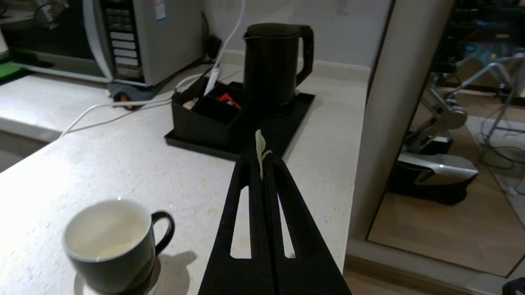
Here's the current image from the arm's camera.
Of the cup and the black kettle, the narrower object in reality is the cup.
Along the image's vertical axis, the black kettle is displaced from the cup in this direction: up.
direction to move the cup to reach the black kettle, left or right: right
the depth move for the cup to reach the black kettle, relative to the camera, is farther
